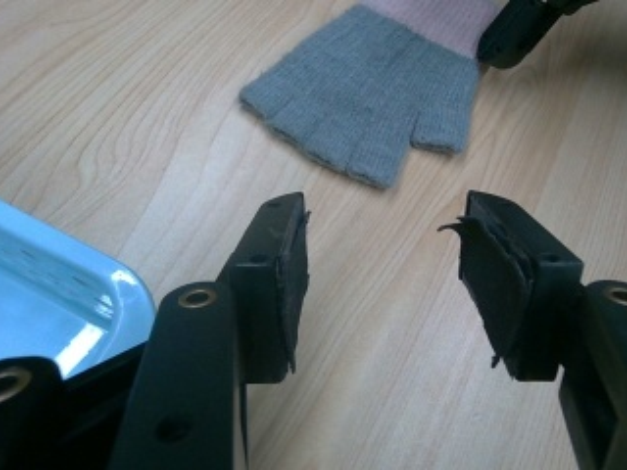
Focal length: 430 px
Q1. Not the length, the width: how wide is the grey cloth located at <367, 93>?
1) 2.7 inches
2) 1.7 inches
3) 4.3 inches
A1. 3) 4.3 inches

